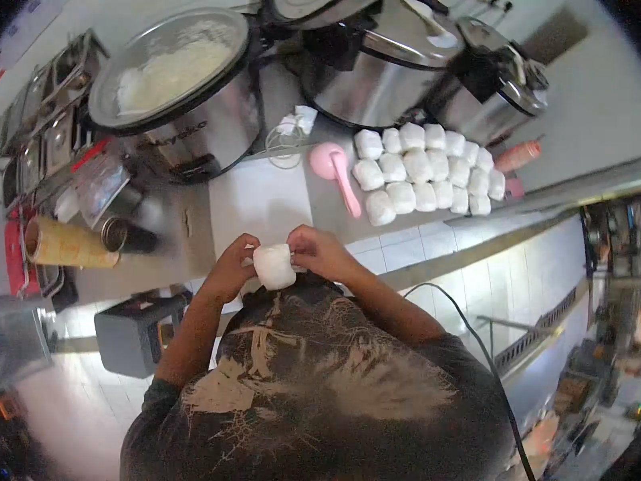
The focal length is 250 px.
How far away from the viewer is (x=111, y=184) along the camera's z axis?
16.78 inches

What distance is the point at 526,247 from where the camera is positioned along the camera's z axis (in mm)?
1647

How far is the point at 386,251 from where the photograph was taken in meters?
1.50

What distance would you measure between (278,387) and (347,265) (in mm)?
247

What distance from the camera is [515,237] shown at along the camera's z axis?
5.341ft

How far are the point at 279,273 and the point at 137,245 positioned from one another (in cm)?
49.5

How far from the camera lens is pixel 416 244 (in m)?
1.54

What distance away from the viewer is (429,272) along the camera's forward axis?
151.5cm

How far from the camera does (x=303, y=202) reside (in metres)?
0.61

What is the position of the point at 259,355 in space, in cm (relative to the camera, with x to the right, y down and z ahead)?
(-7.9, 14.8, 28.7)

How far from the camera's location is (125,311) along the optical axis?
859 millimetres

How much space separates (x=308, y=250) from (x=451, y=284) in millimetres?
1479

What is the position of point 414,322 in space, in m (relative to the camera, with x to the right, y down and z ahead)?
(0.162, 0.138, 0.383)

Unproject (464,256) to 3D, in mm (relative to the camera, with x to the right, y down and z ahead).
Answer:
(1076, 108, 1616)

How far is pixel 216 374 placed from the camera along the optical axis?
0.767 ft
